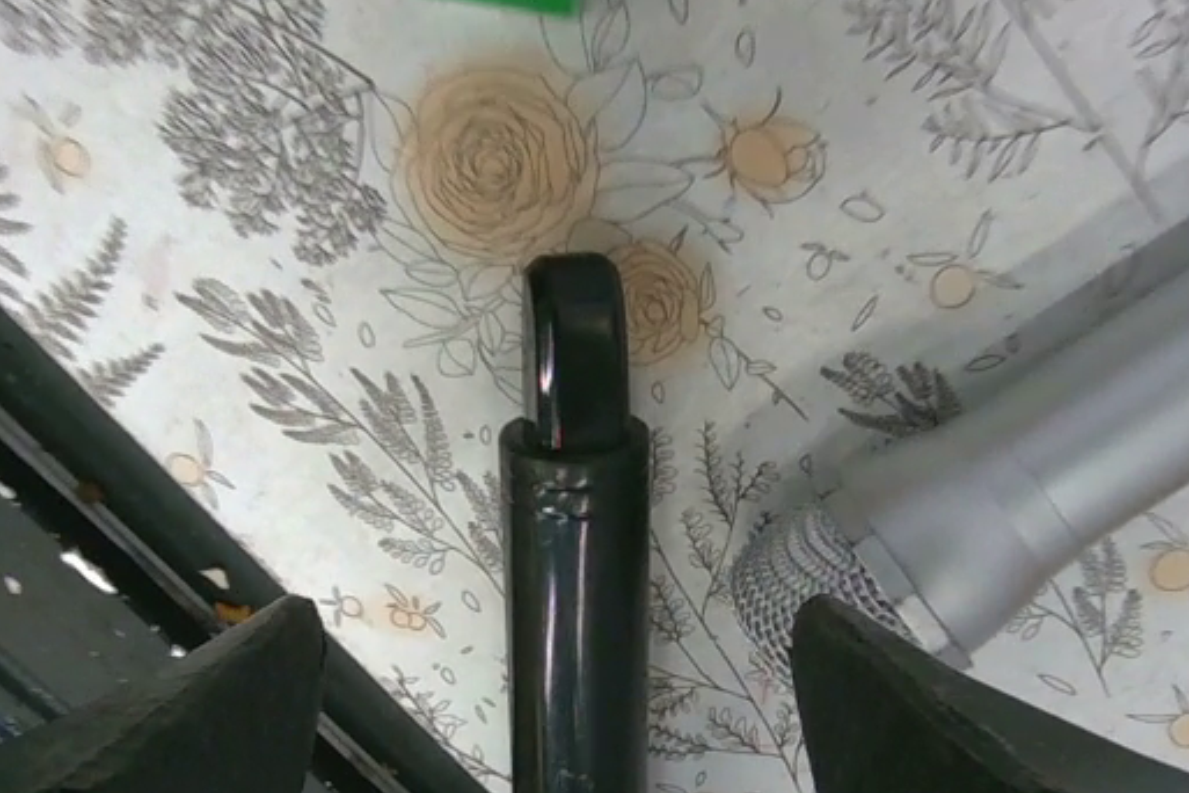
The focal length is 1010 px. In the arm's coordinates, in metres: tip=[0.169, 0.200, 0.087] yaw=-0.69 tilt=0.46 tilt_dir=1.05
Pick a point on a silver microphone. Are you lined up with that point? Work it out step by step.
Silver microphone: at (965, 511)
Where the gripper would land: (580, 472)
Error right in the image ≈ 0.073 m
Error up in the image ≈ -0.004 m
Image right, in the arm's axes = (cos(yaw), sin(yaw)) = (cos(-0.69), sin(-0.69)) = (0.771, -0.637)
Image up, in the arm's axes = (-sin(yaw), cos(yaw)) = (0.637, 0.771)
Move = error right × image right + error up × image up = 0.073 × (0.771, -0.637) + (-0.004) × (0.637, 0.771) = (0.054, -0.050) m
New position = tip + move = (0.169, 0.200) + (0.054, -0.050) = (0.223, 0.150) m
Length of the move = √(0.054² + (-0.050)²) = 0.074 m
Lined up (within 0.02 m)? 0.074 ≥ 0.02, so no
